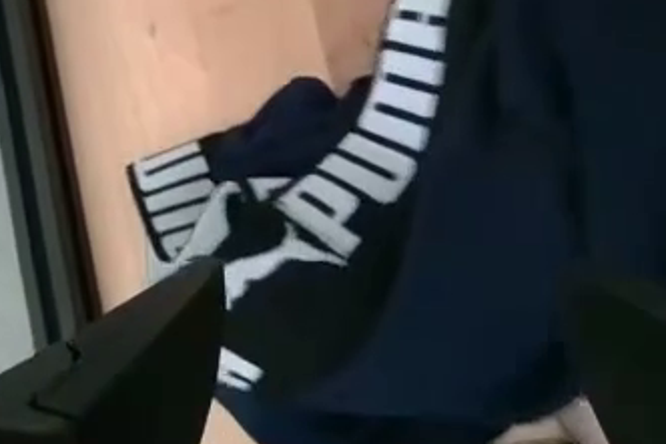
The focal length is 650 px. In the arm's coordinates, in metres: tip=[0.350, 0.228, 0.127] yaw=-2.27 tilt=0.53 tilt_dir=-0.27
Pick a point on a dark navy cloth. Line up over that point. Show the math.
Dark navy cloth: at (486, 197)
Going straight down, the gripper lands at: (417, 269)
Gap right in the picture ~ 0.016 m
Gap up in the picture ~ 0.016 m
Picture right, in the arm's axes = (cos(yaw), sin(yaw)) = (cos(-2.27), sin(-2.27)) = (-0.644, -0.765)
Picture up, in the arm's axes = (-sin(yaw), cos(yaw)) = (0.765, -0.644)
Move = gap right * picture right + gap up * picture up = 0.016 * (-0.644, -0.765) + 0.016 * (0.765, -0.644) = (0.002, -0.023) m
Goal = tip + move = (0.350, 0.228) + (0.002, -0.023) = (0.352, 0.205) m
Length of the move = sqrt(0.002**2 + (-0.023)**2) = 0.023 m
Lined up before the move (within 0.02 m)? 0.023 >= 0.02, so no
